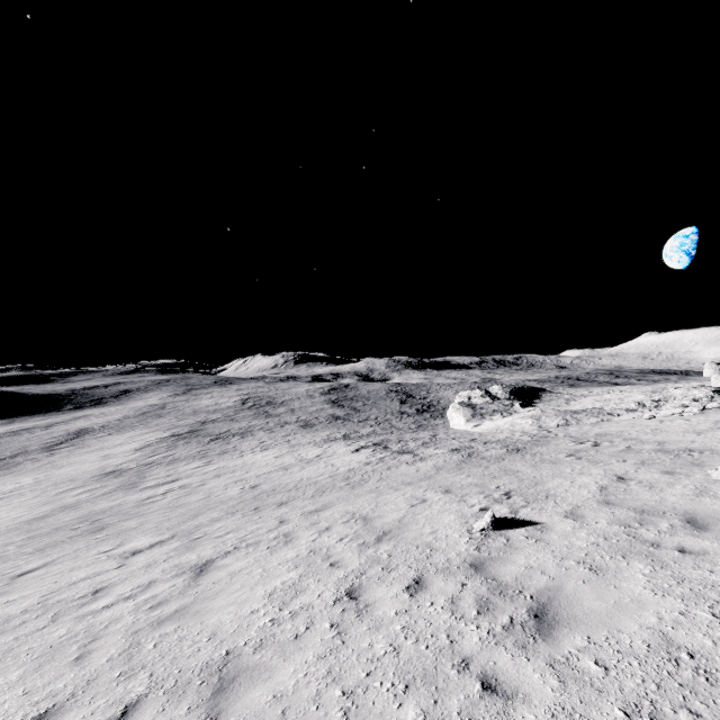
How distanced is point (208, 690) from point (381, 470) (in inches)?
525

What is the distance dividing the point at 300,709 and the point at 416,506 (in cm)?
698

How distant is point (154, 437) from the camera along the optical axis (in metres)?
51.5

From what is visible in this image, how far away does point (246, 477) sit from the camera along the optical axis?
20781 millimetres

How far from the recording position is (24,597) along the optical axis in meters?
8.02

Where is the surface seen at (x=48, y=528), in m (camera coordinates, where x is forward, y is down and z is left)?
(15.10, 7.06, 13.05)

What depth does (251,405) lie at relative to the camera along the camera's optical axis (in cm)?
7531

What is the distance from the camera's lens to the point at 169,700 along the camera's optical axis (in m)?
4.22

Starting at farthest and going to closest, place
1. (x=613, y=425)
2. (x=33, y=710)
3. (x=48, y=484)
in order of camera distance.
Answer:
(x=48, y=484) > (x=613, y=425) > (x=33, y=710)

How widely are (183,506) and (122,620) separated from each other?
376 inches

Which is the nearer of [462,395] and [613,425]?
[613,425]

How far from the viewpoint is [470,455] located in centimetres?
1838

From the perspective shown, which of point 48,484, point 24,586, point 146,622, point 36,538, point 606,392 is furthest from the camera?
point 606,392

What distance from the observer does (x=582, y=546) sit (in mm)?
6293

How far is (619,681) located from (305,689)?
320 centimetres

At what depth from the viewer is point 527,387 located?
53.4 meters

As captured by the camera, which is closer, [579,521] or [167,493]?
[579,521]

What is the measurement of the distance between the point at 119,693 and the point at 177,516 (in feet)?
32.9

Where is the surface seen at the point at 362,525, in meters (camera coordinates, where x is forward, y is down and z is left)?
(9.41, 4.34, -0.07)

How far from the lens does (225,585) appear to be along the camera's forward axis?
7109 millimetres

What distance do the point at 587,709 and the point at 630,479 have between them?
27.2 feet

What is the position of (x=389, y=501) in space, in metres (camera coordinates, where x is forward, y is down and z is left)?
(11.42, 4.48, -0.95)

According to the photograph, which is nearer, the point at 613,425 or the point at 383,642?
the point at 383,642
